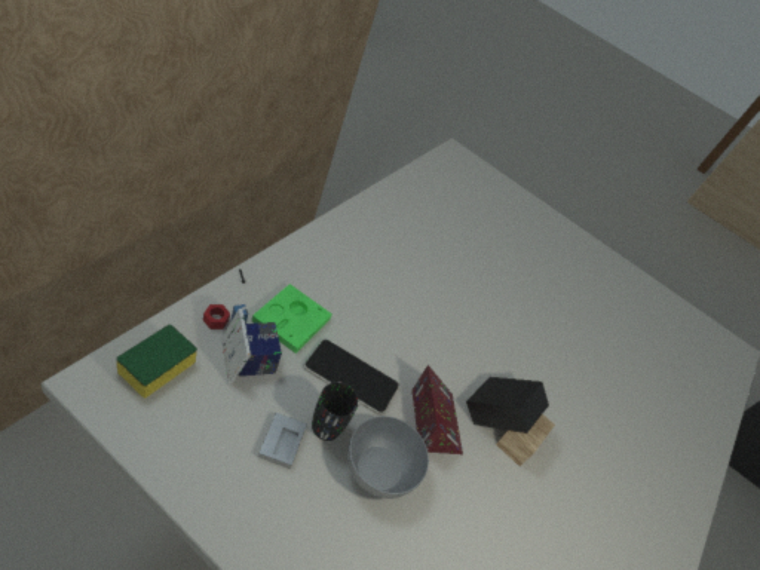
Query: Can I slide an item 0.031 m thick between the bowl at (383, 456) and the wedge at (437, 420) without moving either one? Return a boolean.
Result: false
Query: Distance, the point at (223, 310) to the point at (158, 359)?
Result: approx. 0.154 m
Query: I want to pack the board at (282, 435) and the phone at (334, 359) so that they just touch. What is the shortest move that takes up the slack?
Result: approx. 0.091 m
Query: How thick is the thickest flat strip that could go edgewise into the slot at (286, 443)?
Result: approx. 0.026 m
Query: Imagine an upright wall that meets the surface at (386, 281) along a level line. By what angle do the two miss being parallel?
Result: approx. 90 degrees
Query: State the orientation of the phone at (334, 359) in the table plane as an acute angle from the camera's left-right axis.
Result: approx. 26 degrees
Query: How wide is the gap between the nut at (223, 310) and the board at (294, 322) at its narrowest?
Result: approx. 0.038 m
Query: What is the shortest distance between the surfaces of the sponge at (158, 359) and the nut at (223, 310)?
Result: approx. 0.061 m
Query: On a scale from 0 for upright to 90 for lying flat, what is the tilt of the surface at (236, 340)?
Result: approx. 15 degrees
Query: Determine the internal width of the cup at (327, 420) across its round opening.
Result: approx. 0.056 m
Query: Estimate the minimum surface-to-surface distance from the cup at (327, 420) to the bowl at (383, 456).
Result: approx. 0.014 m
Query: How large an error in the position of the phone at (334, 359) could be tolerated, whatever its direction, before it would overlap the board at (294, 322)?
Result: approx. 0.018 m
